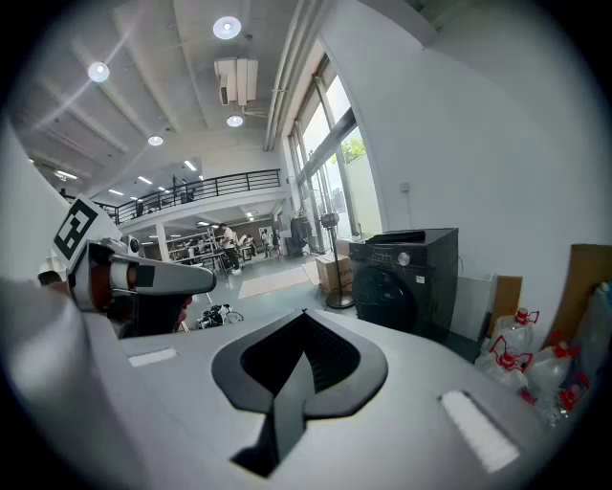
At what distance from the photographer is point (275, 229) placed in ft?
17.30

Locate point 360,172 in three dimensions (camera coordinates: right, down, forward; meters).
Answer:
(0.843, -1.077, 2.093)

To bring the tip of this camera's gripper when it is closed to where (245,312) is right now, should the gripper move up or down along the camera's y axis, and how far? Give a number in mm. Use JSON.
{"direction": "down", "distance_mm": 954}

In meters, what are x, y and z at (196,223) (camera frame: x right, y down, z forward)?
(-3.859, -0.603, 4.330)

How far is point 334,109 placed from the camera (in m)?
2.11

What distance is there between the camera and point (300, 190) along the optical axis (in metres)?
4.78

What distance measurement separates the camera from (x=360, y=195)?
2.21 m

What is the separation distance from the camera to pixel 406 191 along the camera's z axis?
46.00 inches

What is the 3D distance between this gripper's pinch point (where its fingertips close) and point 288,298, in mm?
2158

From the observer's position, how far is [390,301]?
28.50 inches

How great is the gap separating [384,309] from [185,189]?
6.18 m

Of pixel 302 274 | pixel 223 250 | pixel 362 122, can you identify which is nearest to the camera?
pixel 362 122

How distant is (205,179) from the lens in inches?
166.09

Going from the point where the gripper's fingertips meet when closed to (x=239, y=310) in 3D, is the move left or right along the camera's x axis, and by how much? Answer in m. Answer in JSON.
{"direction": "left", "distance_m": 0.977}

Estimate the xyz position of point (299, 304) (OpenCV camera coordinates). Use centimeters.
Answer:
(-9.3, 85.8, 183.6)

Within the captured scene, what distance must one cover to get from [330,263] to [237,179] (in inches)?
180.68

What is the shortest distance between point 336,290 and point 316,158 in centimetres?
289.3

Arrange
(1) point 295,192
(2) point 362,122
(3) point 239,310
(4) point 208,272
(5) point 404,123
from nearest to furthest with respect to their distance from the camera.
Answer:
(4) point 208,272, (5) point 404,123, (2) point 362,122, (3) point 239,310, (1) point 295,192

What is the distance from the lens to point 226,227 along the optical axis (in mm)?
4204

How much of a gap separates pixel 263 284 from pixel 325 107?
12.270ft

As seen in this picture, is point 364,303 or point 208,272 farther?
point 364,303

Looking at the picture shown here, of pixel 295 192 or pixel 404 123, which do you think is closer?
pixel 404 123

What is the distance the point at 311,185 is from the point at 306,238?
5.146 ft

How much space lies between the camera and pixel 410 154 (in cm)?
101.4

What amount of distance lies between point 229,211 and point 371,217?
4570mm

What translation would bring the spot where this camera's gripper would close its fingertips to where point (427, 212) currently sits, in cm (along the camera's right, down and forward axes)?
(104.9, -29.2, 91.3)

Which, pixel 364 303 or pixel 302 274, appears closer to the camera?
pixel 364 303
